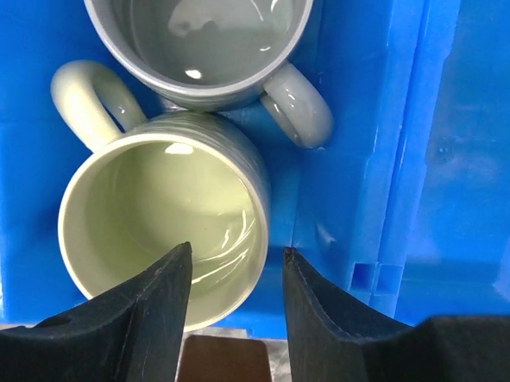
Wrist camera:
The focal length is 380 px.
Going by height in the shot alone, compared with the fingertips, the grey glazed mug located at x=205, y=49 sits higher.
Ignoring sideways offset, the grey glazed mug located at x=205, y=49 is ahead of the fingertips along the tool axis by 5.1 in.
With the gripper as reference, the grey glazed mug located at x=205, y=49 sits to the left.
